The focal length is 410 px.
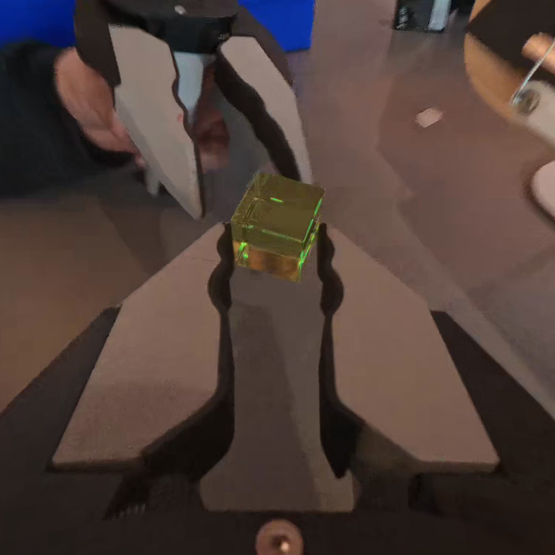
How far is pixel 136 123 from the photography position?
160 millimetres

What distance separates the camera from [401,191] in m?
0.278

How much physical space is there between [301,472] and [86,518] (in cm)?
15.0

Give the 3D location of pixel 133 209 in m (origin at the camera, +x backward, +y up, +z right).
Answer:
(-0.293, 0.050, -0.104)

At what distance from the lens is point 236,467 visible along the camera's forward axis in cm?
19.5

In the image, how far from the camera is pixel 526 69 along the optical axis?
0.622 ft

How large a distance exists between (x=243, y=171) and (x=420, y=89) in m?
0.171

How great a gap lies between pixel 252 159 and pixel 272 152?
5.00 inches

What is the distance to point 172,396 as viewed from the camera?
74mm

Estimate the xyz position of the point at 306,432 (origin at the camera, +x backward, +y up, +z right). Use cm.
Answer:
(-20.0, -7.5, 1.4)

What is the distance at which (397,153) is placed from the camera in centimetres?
29.9

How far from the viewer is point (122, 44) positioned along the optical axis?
0.578ft

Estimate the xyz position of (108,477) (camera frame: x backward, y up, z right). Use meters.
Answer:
(-0.062, -0.029, -0.025)

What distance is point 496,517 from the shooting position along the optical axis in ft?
0.188

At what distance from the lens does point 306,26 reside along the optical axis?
1.206ft
